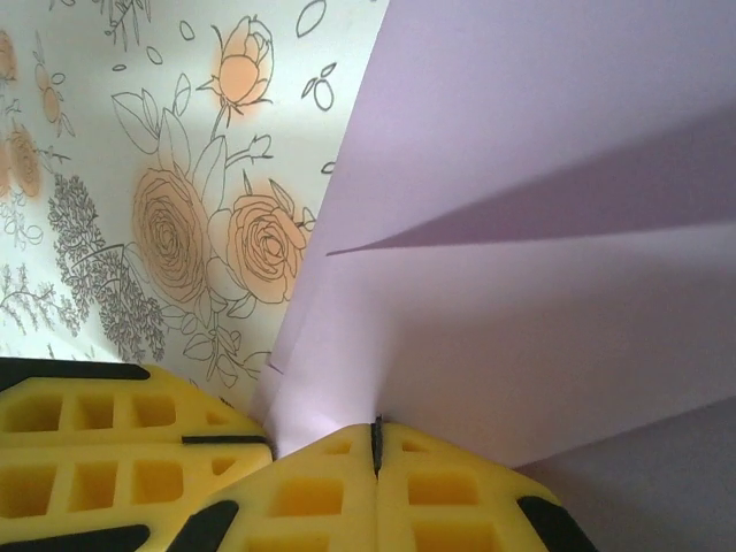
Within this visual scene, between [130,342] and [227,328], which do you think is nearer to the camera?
[227,328]

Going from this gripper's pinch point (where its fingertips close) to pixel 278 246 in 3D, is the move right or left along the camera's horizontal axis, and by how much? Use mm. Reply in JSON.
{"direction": "left", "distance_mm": 22}

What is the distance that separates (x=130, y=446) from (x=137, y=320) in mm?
65

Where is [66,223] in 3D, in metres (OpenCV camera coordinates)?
(-0.118, -0.020, 0.172)

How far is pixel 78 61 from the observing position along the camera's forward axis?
0.138 m

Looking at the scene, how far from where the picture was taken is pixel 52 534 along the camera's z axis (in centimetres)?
7.9

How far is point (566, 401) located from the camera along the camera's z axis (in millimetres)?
70

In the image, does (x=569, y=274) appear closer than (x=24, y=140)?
Yes

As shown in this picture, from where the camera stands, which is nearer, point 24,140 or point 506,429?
point 506,429

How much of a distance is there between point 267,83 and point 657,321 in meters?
0.082

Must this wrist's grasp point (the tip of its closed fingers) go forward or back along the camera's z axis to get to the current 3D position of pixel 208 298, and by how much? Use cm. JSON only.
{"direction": "forward", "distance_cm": 3.0}

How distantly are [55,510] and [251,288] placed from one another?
0.057 m

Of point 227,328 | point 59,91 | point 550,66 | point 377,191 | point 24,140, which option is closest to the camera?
point 550,66

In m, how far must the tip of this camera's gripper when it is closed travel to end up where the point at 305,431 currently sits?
0.025

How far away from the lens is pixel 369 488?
66 millimetres

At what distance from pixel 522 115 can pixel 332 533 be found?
63 mm

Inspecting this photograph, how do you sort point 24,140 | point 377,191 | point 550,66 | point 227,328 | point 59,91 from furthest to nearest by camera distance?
point 24,140, point 59,91, point 227,328, point 377,191, point 550,66

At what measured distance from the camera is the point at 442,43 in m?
0.069

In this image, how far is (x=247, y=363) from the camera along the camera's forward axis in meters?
0.119

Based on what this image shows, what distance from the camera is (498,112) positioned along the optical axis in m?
0.066

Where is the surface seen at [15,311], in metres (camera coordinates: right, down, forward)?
(-0.191, 0.019, 0.238)

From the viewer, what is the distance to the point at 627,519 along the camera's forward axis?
68 millimetres

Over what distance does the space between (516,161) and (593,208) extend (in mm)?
13

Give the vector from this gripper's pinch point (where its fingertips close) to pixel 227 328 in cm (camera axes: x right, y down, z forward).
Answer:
(-4.0, -2.1, 2.8)

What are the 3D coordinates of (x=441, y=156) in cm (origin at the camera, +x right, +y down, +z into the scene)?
(1.1, -1.9, 7.3)

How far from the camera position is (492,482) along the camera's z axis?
0.067m

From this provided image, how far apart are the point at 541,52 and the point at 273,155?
0.057m
